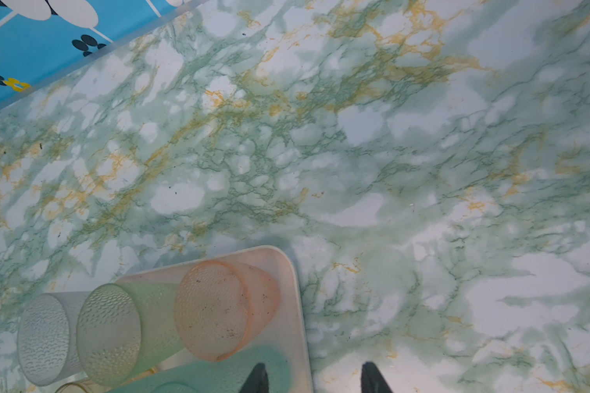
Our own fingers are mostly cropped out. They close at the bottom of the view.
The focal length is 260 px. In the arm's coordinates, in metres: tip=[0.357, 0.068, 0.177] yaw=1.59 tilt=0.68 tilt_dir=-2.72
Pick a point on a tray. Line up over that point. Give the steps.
Tray: pixel (283, 334)
Going straight down, the gripper lands at: (362, 309)
Gap right in the image ≈ -0.081 m
Gap up in the image ≈ -0.026 m
Image right, in the arm's axes = (cos(yaw), sin(yaw)) = (cos(1.59), sin(1.59)) = (-0.019, 1.000)
Image up, in the arm's axes = (-sin(yaw), cos(yaw)) = (-1.000, -0.019)
Move = gap right × image right + gap up × image up = -0.081 × (-0.019, 1.000) + (-0.026) × (-1.000, -0.019) = (0.028, -0.081) m
New position = tip + move = (0.357, 0.068) + (0.028, -0.081) = (0.385, -0.013) m
Length of the move = √(0.028² + (-0.081)²) = 0.086 m
Lined up already (within 0.02 m)? 0.086 ≥ 0.02, so no
